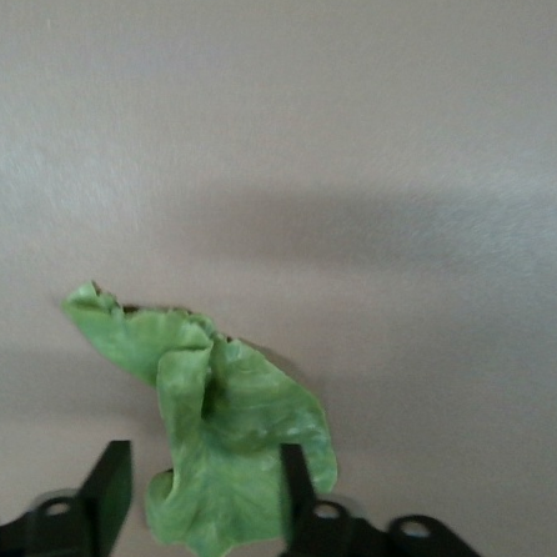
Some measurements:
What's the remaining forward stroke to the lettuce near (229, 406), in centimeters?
4.5cm

